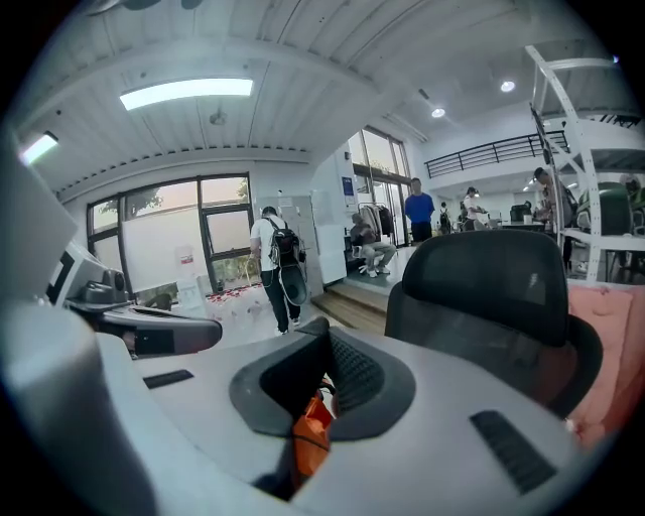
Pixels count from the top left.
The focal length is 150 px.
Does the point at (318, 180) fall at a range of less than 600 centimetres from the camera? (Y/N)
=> Y
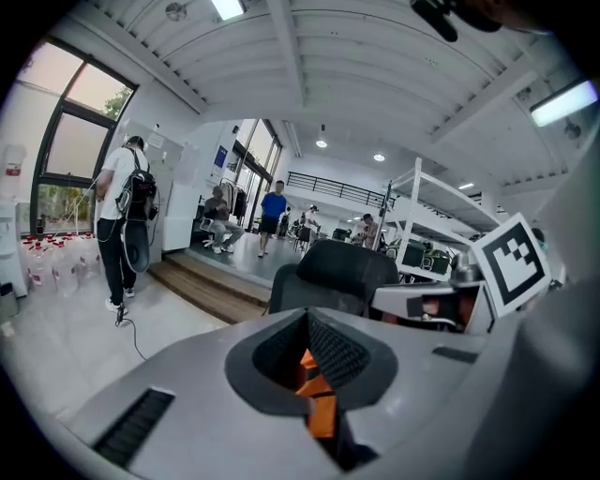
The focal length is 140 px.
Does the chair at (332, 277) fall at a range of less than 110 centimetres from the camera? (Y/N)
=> Y
